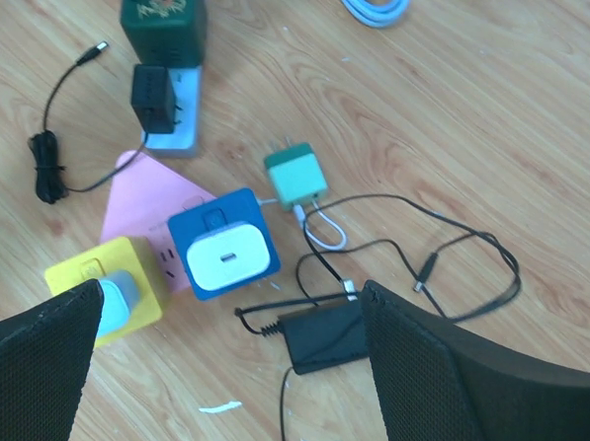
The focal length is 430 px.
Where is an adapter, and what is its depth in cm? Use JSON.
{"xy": [153, 94], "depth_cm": 31.2}
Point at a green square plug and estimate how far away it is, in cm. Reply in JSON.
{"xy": [295, 175], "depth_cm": 34.5}
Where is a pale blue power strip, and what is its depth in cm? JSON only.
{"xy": [171, 145], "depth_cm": 35.5}
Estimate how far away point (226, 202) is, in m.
0.272
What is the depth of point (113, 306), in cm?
22.7
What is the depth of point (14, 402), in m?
0.094
